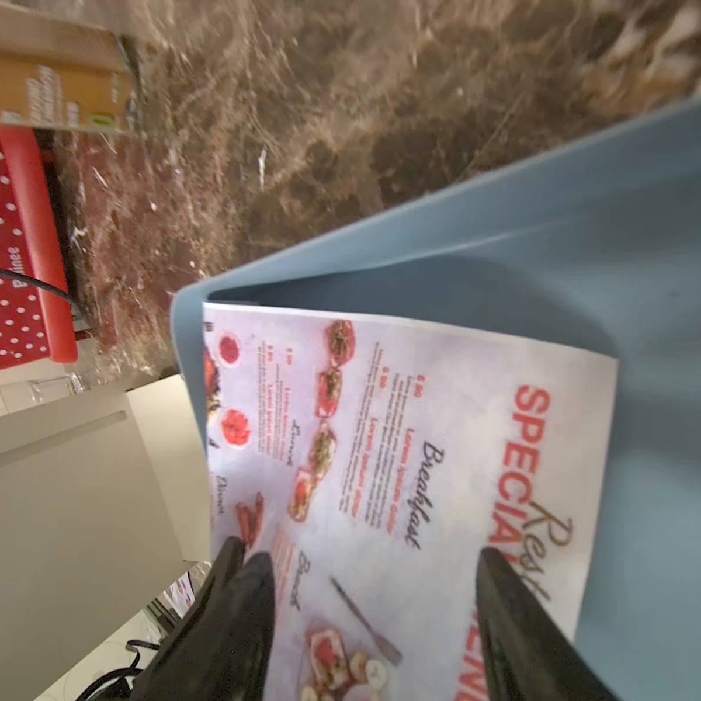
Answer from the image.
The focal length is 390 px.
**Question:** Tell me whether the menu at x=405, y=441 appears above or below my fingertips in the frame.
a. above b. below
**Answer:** a

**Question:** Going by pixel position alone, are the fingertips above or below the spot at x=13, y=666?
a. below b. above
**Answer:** b

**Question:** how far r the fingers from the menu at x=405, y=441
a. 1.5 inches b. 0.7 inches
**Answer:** a

